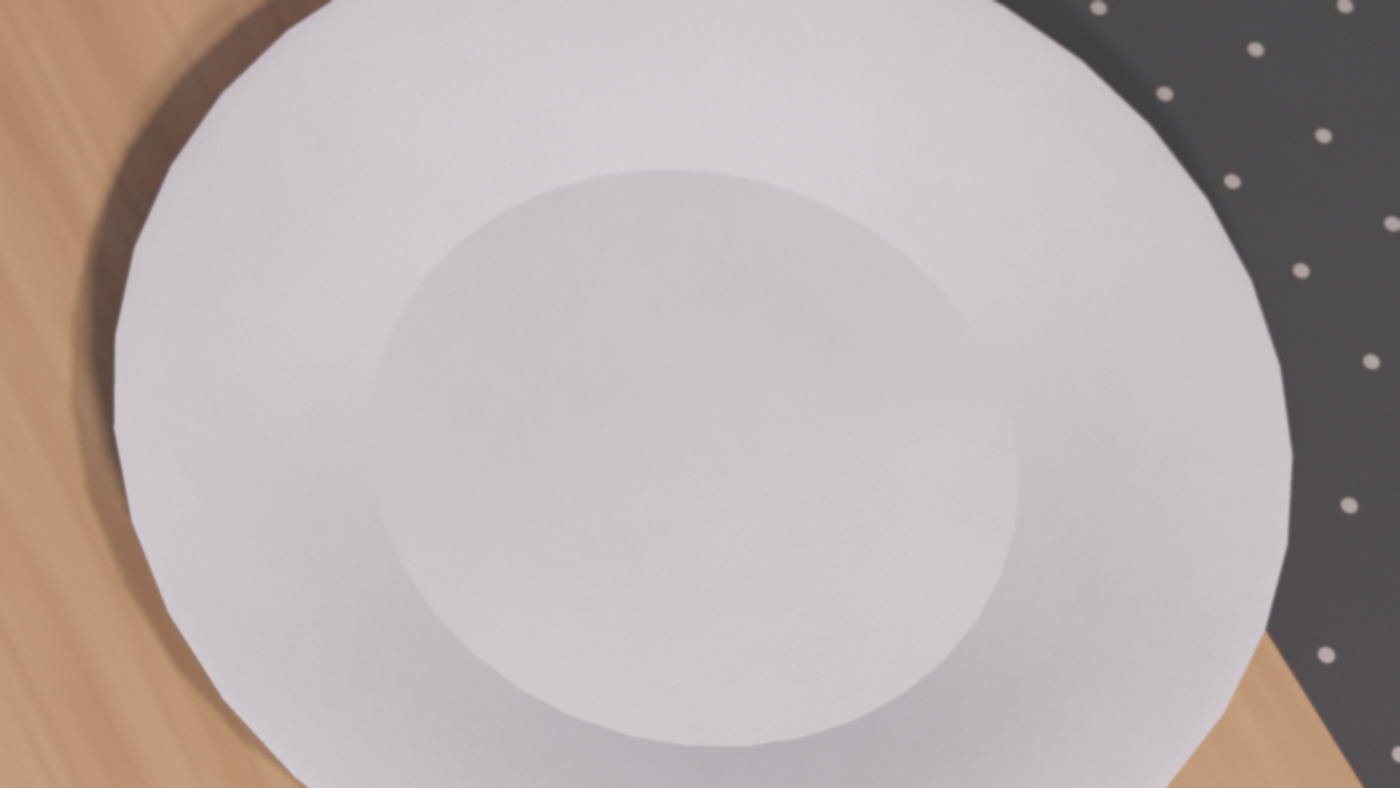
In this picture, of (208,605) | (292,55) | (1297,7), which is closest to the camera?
(208,605)

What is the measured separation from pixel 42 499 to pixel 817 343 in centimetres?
11.4

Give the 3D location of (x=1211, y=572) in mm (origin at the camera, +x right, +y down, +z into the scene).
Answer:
(72, 25, 604)

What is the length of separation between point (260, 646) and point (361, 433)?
0.044 metres

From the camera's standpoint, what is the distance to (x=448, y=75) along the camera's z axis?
63.0 centimetres

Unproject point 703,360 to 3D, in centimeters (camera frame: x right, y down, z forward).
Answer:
(0.1, -0.5, 62.3)

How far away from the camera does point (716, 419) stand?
0.619 metres

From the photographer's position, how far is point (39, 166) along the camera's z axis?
2.059 ft

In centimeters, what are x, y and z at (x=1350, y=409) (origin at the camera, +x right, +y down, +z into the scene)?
(9.7, 0.2, 64.1)

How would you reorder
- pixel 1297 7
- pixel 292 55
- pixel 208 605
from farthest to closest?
pixel 1297 7 > pixel 292 55 > pixel 208 605

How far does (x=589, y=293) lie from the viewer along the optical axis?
0.626 m

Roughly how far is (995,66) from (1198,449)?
0.222 ft

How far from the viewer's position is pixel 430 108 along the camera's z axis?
24.74 inches

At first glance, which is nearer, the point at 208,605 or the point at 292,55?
the point at 208,605

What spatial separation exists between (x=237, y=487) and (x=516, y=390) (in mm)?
47

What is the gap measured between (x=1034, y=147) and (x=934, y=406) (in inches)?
1.70

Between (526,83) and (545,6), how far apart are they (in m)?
0.012

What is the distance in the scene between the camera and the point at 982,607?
2.002ft

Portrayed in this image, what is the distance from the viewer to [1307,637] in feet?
2.036

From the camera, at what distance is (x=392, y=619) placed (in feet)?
1.942

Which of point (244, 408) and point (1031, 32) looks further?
point (1031, 32)

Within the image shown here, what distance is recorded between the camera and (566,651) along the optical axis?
59.7 centimetres
